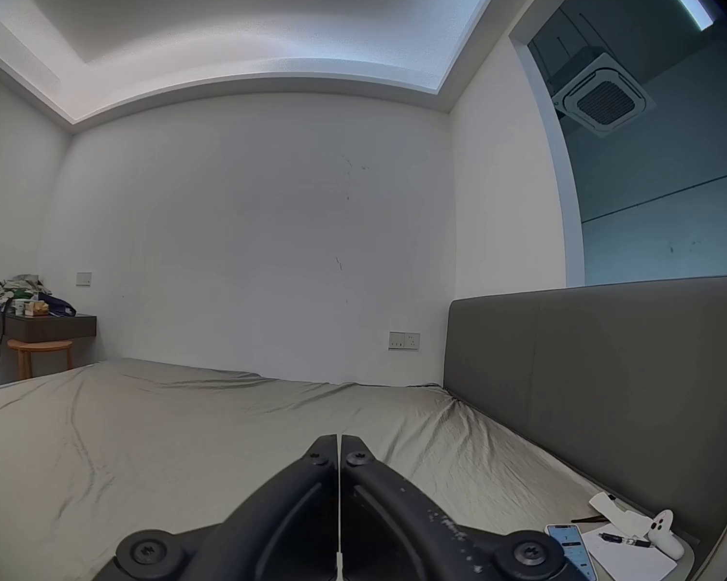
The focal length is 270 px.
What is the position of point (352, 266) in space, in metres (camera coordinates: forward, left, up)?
(1.499, 0.057, 0.132)

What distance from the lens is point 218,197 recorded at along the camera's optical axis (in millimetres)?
1434

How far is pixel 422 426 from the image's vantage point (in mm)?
874

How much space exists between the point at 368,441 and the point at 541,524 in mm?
536

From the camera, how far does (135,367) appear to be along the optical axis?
3.625 feet

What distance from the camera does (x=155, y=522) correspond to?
249 millimetres

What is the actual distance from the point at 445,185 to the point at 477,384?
1200 mm

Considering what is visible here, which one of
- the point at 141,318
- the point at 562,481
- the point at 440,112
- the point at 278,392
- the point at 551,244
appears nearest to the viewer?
the point at 562,481

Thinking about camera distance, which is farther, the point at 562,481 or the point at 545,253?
the point at 545,253

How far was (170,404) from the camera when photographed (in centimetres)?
76.7

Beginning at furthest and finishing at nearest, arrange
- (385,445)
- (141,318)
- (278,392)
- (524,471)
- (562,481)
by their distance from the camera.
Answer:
(141,318) → (278,392) → (385,445) → (524,471) → (562,481)

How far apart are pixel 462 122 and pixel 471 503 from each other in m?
1.923

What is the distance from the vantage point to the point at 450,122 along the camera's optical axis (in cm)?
169.4

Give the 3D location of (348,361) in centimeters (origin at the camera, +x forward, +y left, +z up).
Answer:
(144.7, 7.9, -38.4)

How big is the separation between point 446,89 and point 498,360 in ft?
5.560

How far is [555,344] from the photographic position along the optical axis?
0.683 meters

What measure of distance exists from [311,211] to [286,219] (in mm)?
145

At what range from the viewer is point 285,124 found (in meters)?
1.536

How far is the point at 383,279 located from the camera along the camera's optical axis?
1514mm

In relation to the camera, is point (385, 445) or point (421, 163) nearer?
point (385, 445)

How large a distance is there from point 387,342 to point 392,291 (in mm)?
286

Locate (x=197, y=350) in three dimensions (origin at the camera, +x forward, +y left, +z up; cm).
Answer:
(133.9, 93.7, -32.2)

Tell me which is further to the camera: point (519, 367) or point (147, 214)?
point (147, 214)
